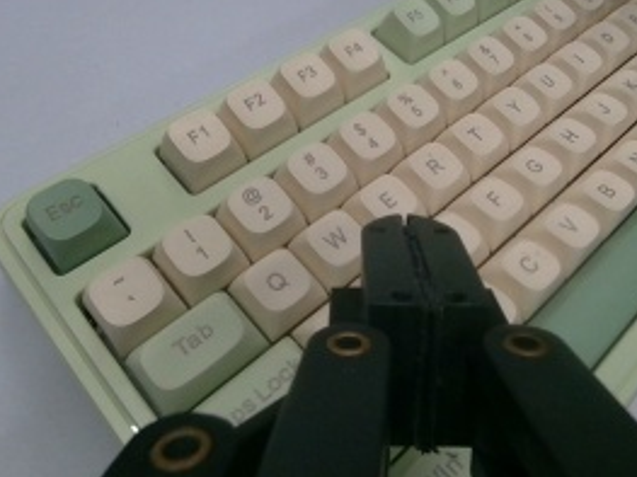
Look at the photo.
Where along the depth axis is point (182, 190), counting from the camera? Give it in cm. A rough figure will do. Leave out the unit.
15
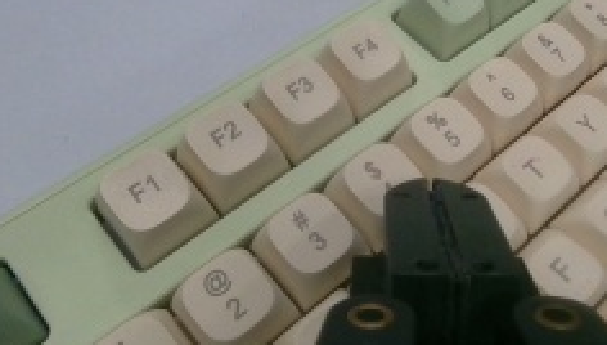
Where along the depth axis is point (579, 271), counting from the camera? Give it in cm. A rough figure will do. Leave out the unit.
10
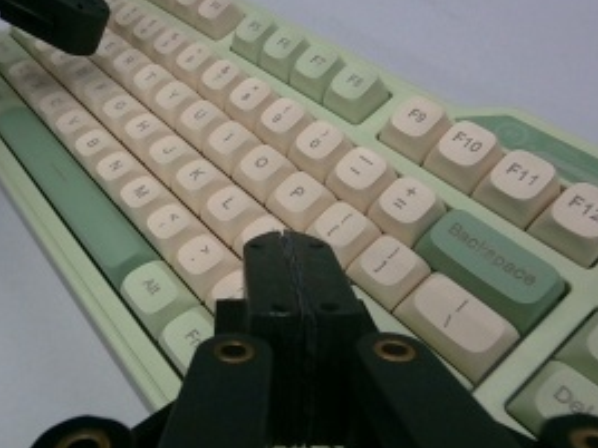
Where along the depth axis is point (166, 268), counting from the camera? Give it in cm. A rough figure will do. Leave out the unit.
15
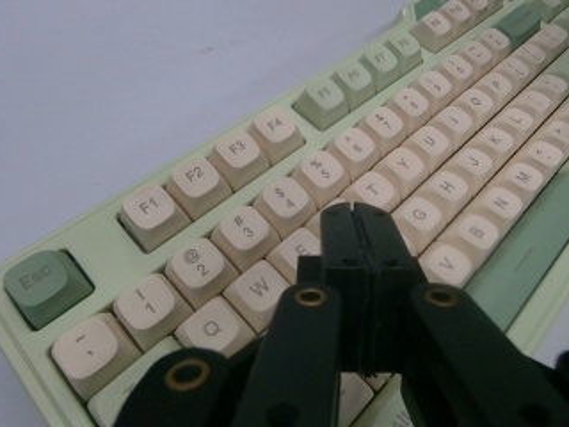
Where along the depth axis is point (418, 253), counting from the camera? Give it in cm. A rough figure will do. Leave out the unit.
14
